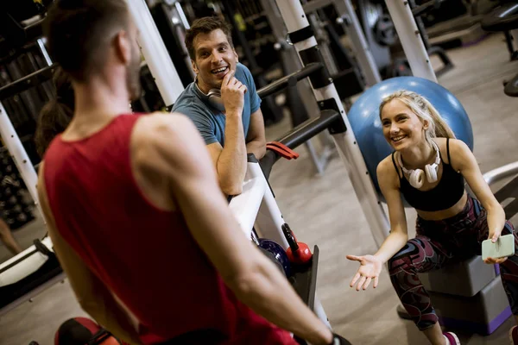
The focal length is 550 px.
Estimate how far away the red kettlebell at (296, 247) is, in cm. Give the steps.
Endpoints: (283, 223), (304, 264)
True span ~ 14.6 cm
Apparent span = sqrt((304 - 283)**2 + (264 - 223)**2) = 46 px
Depth = focal length * true span / apparent span = 550 * 14.6 / 46 = 174.6 cm
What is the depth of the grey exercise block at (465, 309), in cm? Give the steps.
Endpoints: (438, 318), (508, 301)
True span ~ 29.5 cm
Apparent span = sqrt((508 - 438)**2 + (318 - 301)**2) = 72 px
Depth = focal length * true span / apparent span = 550 * 29.5 / 72 = 225.3 cm
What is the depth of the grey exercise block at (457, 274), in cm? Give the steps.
Endpoints: (427, 290), (496, 268)
True span ~ 28.9 cm
Apparent span = sqrt((496 - 427)**2 + (290 - 268)**2) = 72 px
Depth = focal length * true span / apparent span = 550 * 28.9 / 72 = 220.8 cm
